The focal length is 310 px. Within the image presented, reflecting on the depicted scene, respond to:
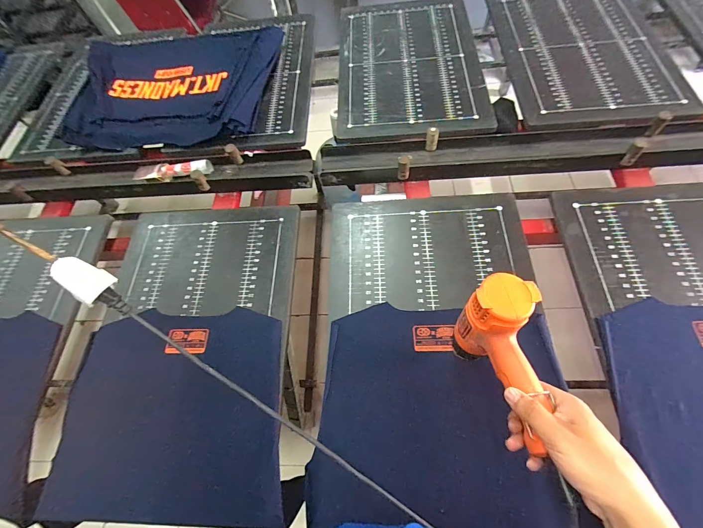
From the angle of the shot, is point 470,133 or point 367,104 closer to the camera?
point 470,133

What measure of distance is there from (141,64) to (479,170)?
1.11 meters

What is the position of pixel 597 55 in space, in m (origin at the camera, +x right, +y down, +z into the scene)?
(0.679, -0.576, 0.867)

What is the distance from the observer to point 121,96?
37.07 inches

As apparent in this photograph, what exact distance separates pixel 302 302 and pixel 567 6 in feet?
4.65

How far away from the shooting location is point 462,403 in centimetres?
55.5

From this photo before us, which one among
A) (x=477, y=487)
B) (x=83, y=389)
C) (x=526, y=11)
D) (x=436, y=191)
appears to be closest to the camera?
(x=477, y=487)

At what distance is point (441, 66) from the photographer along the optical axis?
35.50 inches

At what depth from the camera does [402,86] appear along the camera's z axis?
882 millimetres

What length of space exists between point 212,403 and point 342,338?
0.39 m

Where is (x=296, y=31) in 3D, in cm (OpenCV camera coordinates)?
(-18.5, -79.0, 106.3)

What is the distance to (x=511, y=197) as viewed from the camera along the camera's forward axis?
26.69 inches

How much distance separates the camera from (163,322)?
648mm

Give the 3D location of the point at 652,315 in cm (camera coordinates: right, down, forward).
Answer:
(54.6, 9.3, 56.7)

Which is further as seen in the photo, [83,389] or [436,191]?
[436,191]

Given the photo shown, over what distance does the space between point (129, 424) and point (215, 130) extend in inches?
28.57

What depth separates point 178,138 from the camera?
831mm

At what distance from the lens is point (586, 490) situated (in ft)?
0.86

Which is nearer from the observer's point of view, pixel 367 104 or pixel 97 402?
pixel 97 402

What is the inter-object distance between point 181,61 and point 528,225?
3.704 ft

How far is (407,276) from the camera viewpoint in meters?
0.63

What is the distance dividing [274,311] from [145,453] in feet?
1.35

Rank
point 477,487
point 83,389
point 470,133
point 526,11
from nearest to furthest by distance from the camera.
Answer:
point 477,487 < point 83,389 < point 470,133 < point 526,11
